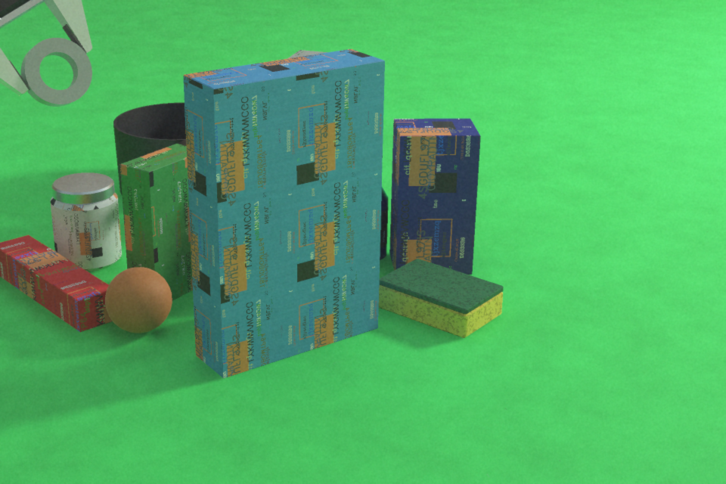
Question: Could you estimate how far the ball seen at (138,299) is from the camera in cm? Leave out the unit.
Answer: 112.1

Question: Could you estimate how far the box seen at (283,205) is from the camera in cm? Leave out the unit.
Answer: 105.1

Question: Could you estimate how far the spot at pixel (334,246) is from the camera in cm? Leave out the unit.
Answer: 110.5

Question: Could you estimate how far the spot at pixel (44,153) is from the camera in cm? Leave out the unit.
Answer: 167.1

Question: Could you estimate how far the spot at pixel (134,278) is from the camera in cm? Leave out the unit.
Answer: 112.9

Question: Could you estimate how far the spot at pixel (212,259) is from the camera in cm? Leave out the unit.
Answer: 104.0

